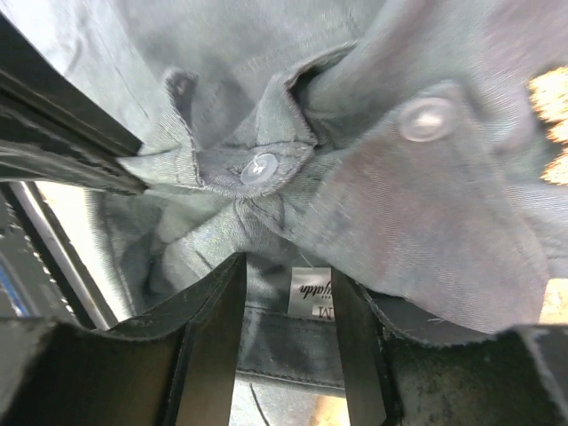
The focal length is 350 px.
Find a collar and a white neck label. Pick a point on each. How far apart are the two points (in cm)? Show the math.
Collar: at (444, 204), depth ≈ 10.4 cm
White neck label: at (311, 293), depth ≈ 14.9 cm
Difference in the image plane ≈ 5.2 cm
Depth difference = 14.9 − 10.4 = 4.5 cm
Distance = √(difference in the image plane² + depth difference²) = √(5.2² + 4.5²) = 6.9 cm
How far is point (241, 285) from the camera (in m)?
0.136
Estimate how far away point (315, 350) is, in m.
0.145
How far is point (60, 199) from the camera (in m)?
0.245
